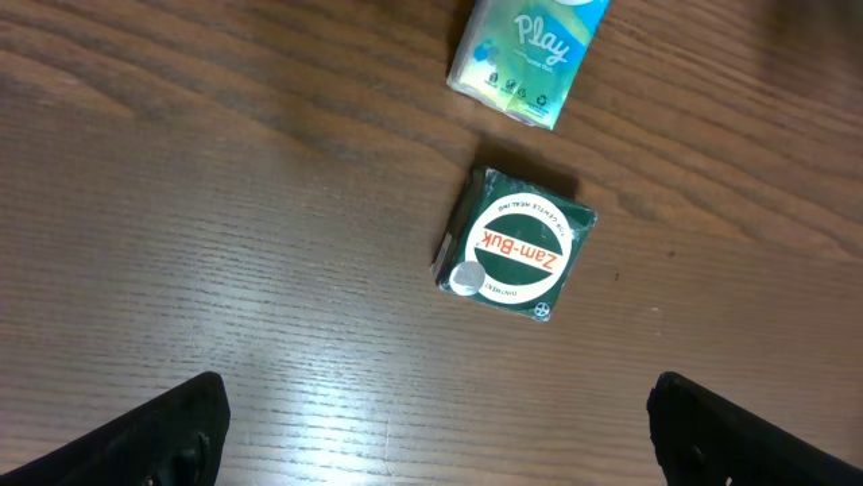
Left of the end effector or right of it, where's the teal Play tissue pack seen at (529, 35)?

It's right for the teal Play tissue pack seen at (529, 35).

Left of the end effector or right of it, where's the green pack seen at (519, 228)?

It's right for the green pack seen at (519, 228).

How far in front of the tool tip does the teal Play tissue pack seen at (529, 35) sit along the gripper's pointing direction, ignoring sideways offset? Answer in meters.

0.130 m in the pointing direction.

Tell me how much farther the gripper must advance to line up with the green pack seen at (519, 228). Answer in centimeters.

Approximately 11.7 cm.

